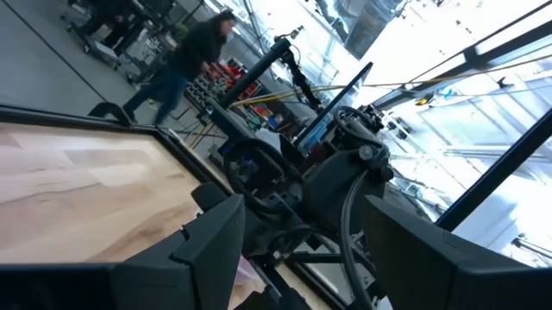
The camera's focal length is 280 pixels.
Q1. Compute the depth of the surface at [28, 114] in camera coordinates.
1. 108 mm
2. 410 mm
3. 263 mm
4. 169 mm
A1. 2

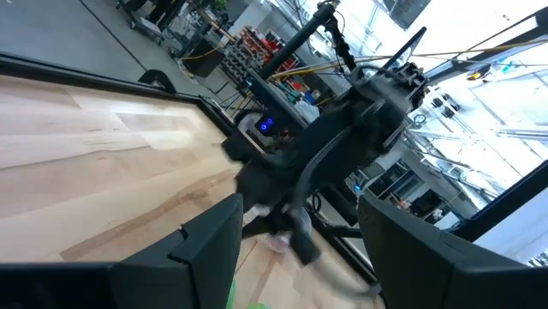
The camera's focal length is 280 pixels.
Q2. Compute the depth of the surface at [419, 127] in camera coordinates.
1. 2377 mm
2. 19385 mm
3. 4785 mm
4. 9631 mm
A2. 3

